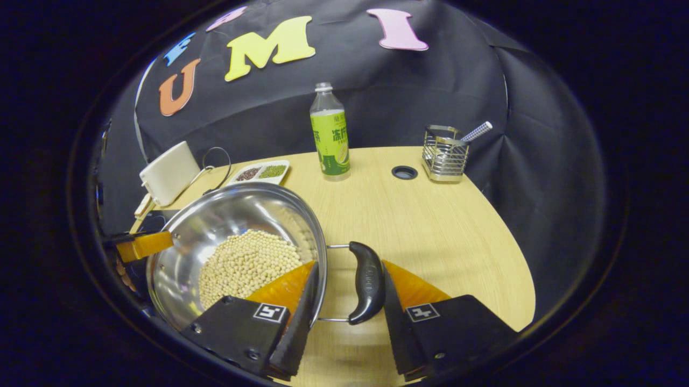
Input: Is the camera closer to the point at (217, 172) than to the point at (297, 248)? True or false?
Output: False
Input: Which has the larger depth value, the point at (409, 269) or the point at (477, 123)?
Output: The point at (477, 123)
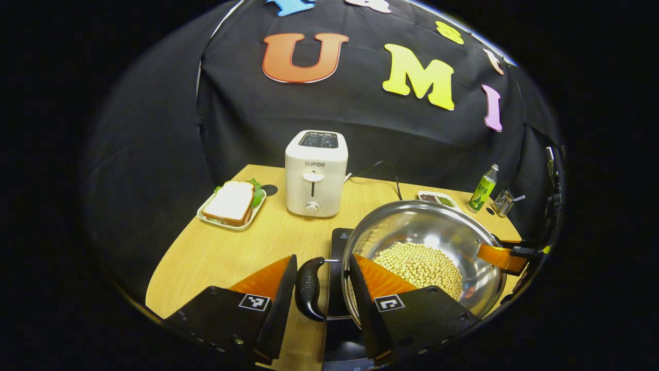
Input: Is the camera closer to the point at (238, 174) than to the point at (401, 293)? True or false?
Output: False
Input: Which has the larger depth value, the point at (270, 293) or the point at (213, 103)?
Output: The point at (213, 103)
